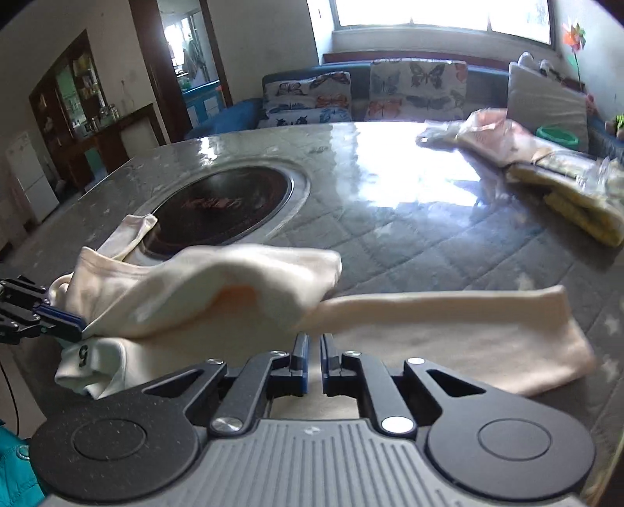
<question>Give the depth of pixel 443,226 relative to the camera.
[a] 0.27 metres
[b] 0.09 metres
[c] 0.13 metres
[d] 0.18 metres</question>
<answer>a</answer>
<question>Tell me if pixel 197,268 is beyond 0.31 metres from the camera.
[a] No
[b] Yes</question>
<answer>a</answer>
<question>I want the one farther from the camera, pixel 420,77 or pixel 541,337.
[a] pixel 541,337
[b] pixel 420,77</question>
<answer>b</answer>
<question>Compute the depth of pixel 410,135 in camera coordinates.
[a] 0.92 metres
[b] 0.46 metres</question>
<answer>b</answer>
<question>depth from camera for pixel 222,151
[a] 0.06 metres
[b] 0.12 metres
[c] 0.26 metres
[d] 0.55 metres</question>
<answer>d</answer>
